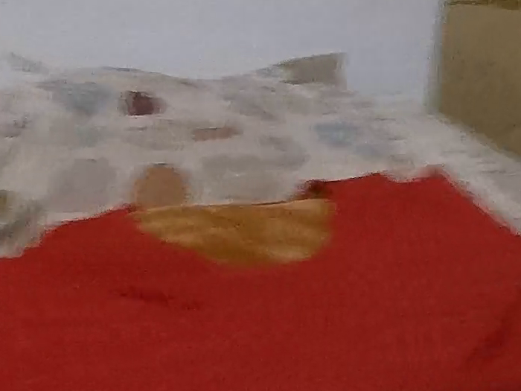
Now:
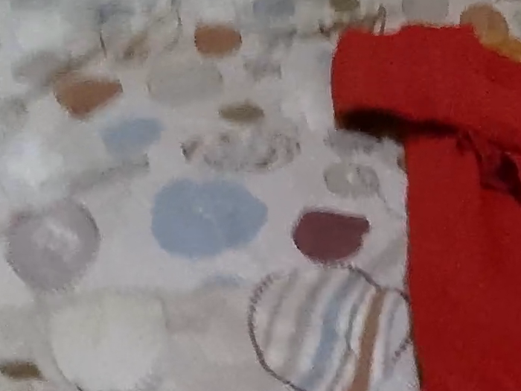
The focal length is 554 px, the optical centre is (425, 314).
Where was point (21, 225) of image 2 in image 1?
out of view
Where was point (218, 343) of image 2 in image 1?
out of view
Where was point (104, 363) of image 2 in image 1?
out of view
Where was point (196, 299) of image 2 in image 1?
out of view
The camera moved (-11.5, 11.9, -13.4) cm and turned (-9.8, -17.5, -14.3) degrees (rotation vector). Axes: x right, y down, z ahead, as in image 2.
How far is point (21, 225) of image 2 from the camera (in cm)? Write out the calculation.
Match in image 1: out of view, so can't triangulate
Depth ≈ 25.6 cm
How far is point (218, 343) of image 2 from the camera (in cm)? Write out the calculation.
Match in image 1: out of view, so can't triangulate
Depth ≈ 24.0 cm
